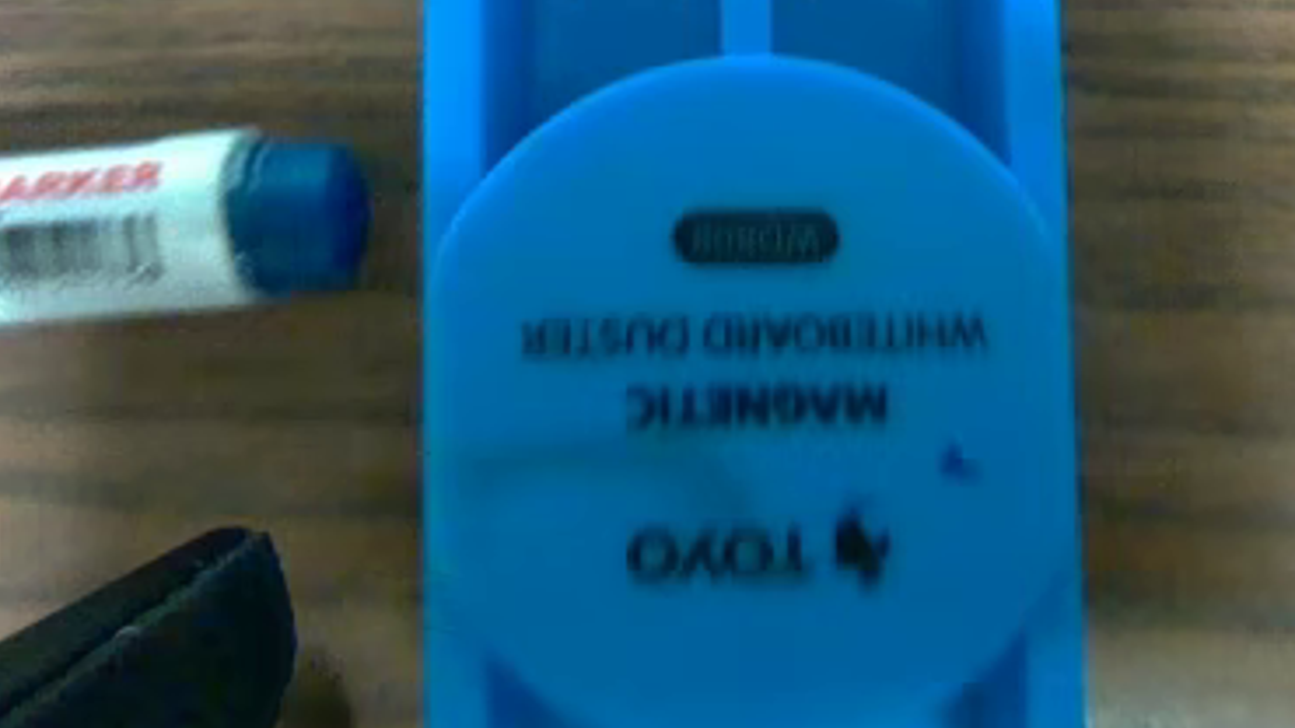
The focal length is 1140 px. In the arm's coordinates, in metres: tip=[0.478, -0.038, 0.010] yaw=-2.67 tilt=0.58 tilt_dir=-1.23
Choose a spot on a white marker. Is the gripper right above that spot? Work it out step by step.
White marker: at (208, 222)
Spot straight below the gripper: (792, 597)
Gap right in the picture ≈ -0.051 m
Gap up in the picture ≈ 0.030 m
Picture right, in the arm's axes = (cos(yaw), sin(yaw)) = (cos(-2.67), sin(-2.67)) = (-0.891, -0.454)
Picture up, in the arm's axes = (-sin(yaw), cos(yaw)) = (0.454, -0.891)
Move = gap right * picture right + gap up * picture up = -0.051 * (-0.891, -0.454) + 0.030 * (0.454, -0.891) = (0.059, -0.004) m
Goal = tip + move = (0.478, -0.038) + (0.059, -0.004) = (0.537, -0.042) m
Distance to move = sqrt(0.059^2 + (-0.004)^2) = 0.059 m
Lined up (within 0.02 m)? 0.059 >= 0.02, so no
